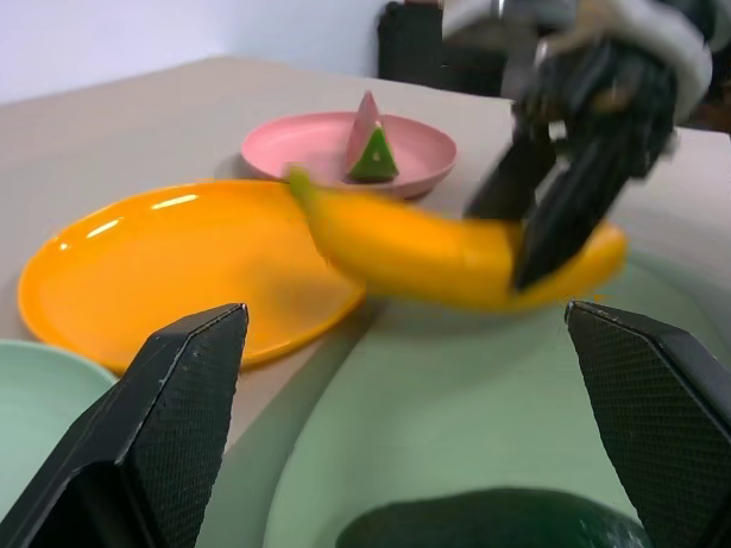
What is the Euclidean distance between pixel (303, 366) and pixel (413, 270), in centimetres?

7.3 centimetres

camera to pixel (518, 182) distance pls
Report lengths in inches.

9.2 inches

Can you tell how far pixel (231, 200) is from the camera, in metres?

0.351 metres

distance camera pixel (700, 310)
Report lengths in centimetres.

26.2 centimetres

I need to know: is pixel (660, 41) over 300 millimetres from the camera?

No

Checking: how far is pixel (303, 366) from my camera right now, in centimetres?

22.1 centimetres

